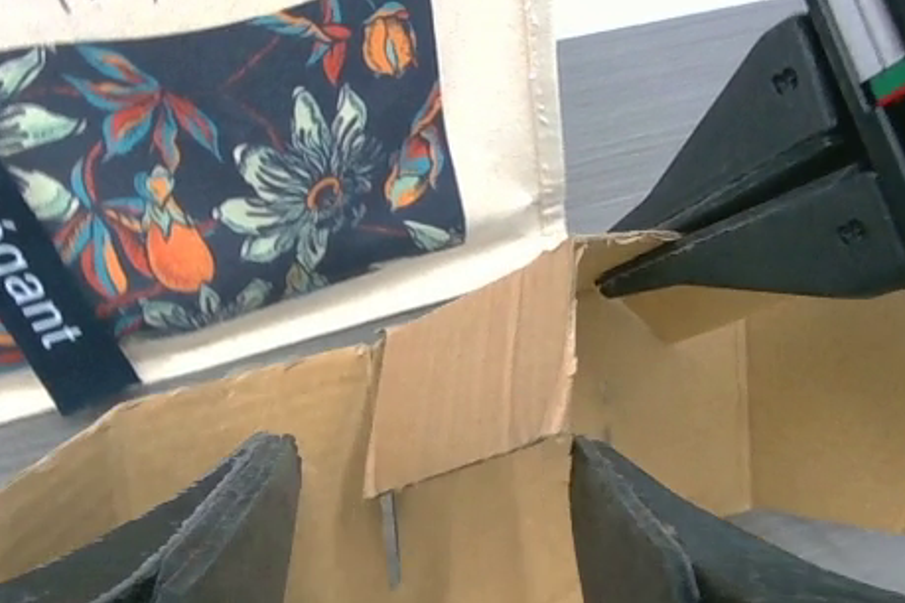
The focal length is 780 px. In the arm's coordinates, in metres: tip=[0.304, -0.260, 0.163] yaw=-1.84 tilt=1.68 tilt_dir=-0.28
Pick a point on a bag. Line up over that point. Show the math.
Bag: pixel (213, 148)
Going straight down, the gripper lands at: (433, 461)
Gap right in the image: about -0.087 m
Gap up in the image: about 0.176 m
Image right, in the arm's axes = (cos(yaw), sin(yaw)) = (cos(-1.84), sin(-1.84)) = (-0.266, -0.964)
Image up, in the arm's axes = (-sin(yaw), cos(yaw)) = (0.964, -0.266)
Move = gap right * image right + gap up * image up = -0.087 * (-0.266, -0.964) + 0.176 * (0.964, -0.266) = (0.193, 0.037) m
Target = tip + move = (0.304, -0.260) + (0.193, 0.037) = (0.497, -0.223) m
Length of the move = sqrt(0.193^2 + 0.037^2) = 0.197 m
Lined up already (within 0.02 m)? 0.197 >= 0.02, so no
